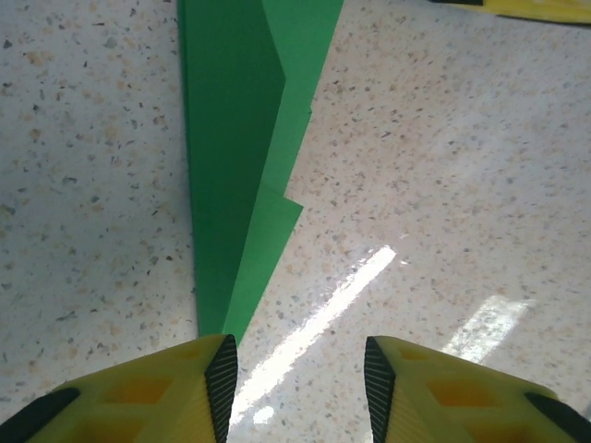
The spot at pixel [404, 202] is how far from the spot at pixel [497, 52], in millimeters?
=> distance from the spot at pixel [497, 52] to the spot at pixel [404, 202] is roughly 97 millimeters
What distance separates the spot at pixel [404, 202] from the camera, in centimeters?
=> Relative to the camera, the spot at pixel [404, 202] sits at a depth of 17.6 centimeters.
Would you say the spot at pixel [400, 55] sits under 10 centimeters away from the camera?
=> nope
